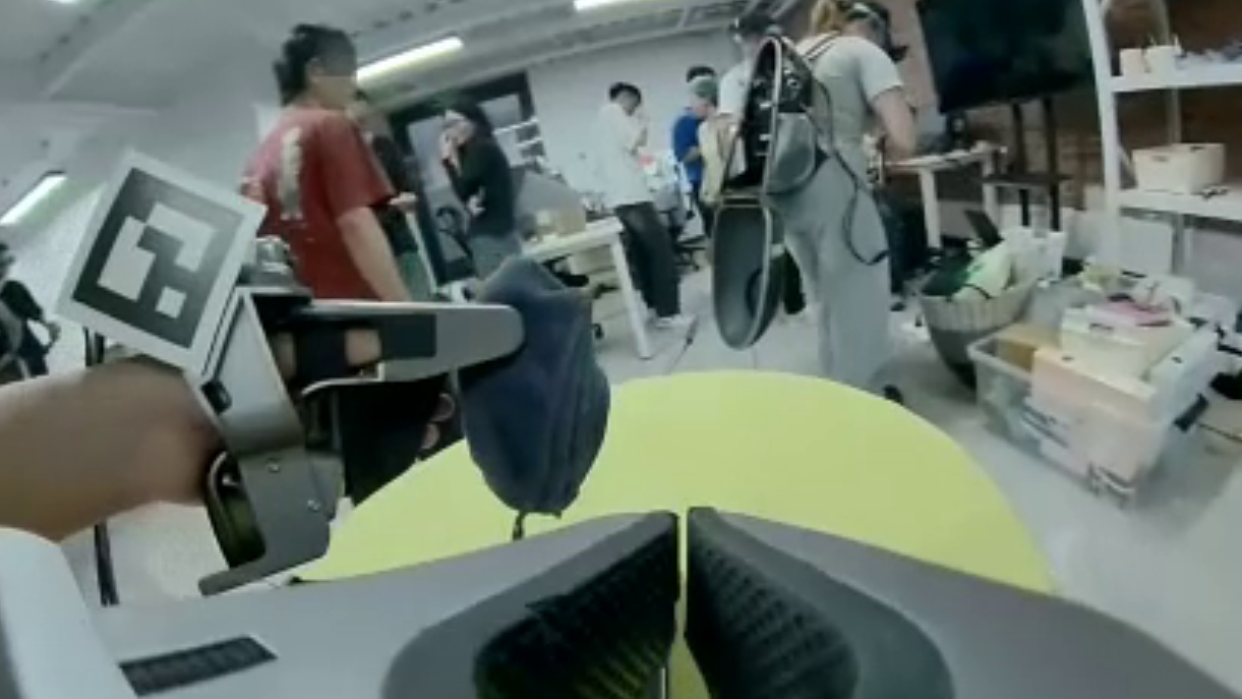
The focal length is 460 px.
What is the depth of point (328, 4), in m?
2.751
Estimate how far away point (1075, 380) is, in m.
0.936
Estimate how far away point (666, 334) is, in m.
2.970
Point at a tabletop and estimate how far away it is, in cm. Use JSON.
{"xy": [852, 441], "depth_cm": 38.7}
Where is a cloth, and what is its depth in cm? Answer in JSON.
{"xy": [526, 395], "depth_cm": 23.2}
